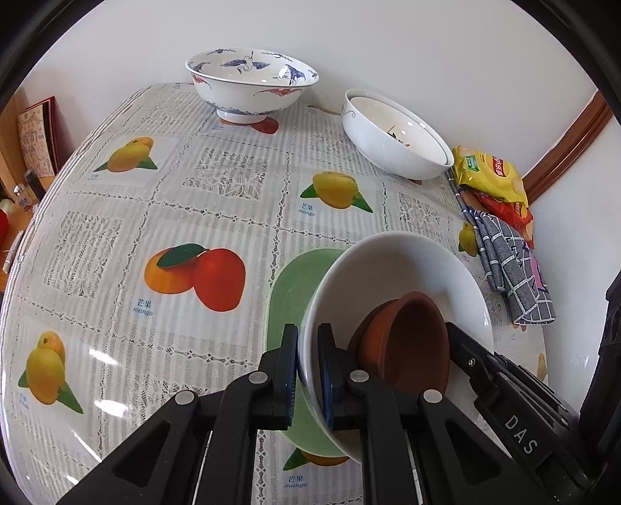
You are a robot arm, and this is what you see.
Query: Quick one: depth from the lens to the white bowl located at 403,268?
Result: Depth: 13.3 cm.
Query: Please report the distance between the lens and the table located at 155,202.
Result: I'd estimate 18.6 cm.
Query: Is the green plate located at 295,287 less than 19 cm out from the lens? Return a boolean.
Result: true
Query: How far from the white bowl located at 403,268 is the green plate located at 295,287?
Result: My estimate is 6.8 cm.
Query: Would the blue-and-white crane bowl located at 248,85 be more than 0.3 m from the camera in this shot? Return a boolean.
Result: false
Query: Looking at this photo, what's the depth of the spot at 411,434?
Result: Roughly 6.2 cm from the viewpoint.
